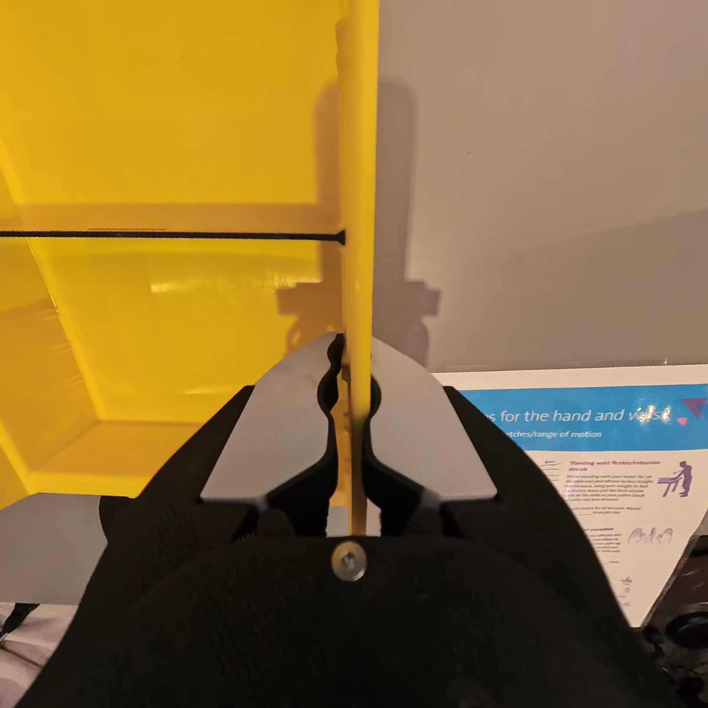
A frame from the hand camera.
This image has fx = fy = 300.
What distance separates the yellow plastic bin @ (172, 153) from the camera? The distance from the camera to the yellow plastic bin @ (172, 153) is 6.0 inches.
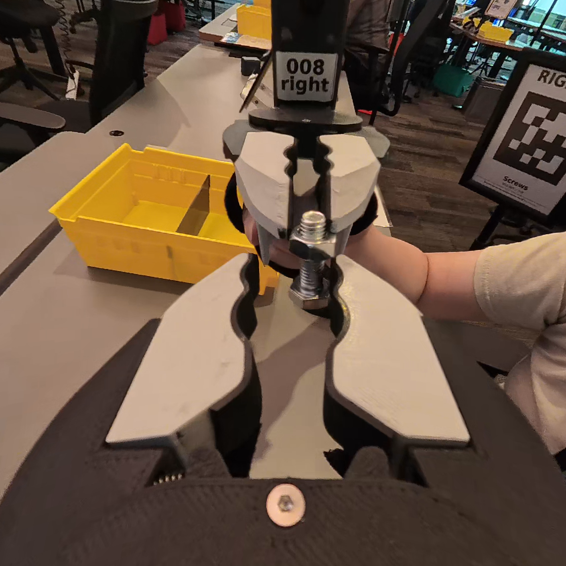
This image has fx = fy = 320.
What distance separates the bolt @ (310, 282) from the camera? The distance from the camera to the bolt @ (310, 282) is 4.9 inches.
